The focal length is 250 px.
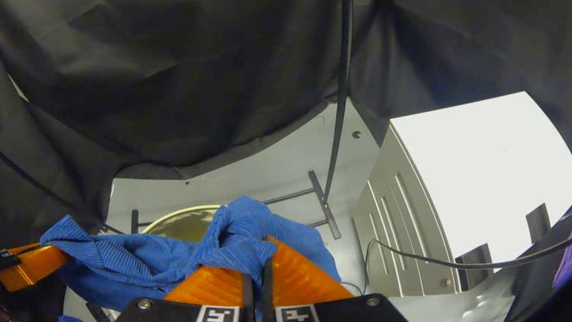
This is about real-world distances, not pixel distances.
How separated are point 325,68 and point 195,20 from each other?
2.005ft

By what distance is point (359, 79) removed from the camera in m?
1.15

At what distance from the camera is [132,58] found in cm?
63.7

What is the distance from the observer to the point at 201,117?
0.98m

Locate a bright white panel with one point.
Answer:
(485,170)

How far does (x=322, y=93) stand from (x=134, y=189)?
45.42 inches

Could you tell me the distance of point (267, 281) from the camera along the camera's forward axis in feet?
0.34

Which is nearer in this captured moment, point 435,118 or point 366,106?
point 435,118

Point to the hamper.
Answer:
(179, 220)

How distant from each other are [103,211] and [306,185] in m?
1.02

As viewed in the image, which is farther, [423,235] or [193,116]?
[193,116]

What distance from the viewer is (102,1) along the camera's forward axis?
430 millimetres

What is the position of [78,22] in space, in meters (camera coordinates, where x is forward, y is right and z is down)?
(0.438, -0.652, -0.475)

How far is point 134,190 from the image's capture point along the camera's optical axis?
1155 millimetres

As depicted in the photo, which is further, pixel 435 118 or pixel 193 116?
pixel 193 116

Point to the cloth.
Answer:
(125, 266)

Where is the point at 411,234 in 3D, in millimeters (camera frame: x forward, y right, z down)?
(449, 266, 183)

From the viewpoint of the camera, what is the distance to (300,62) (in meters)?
0.93

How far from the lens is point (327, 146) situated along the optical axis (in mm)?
1239

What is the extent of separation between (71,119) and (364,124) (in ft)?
4.67
